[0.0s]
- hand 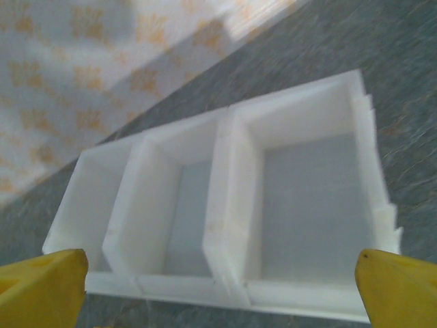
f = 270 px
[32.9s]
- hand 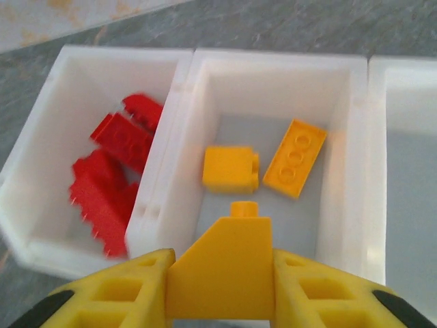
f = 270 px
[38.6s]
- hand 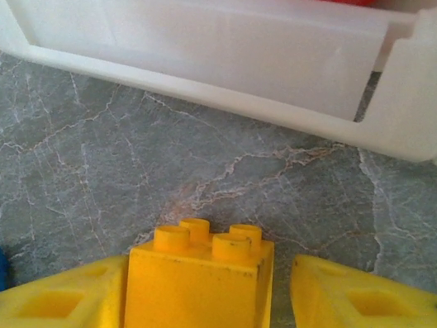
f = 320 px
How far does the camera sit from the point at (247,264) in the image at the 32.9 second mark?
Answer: Approx. 3.2 in
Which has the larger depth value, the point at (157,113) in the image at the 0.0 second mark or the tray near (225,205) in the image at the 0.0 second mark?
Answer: The point at (157,113) in the image at the 0.0 second mark
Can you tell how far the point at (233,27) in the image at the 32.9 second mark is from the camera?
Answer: Approx. 12.1 in
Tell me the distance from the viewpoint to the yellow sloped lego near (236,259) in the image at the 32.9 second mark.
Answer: Approx. 3.2 in
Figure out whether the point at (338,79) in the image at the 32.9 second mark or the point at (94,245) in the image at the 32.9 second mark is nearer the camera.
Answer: The point at (338,79) in the image at the 32.9 second mark
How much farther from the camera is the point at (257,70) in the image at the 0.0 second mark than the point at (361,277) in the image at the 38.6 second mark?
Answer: 12.7 in
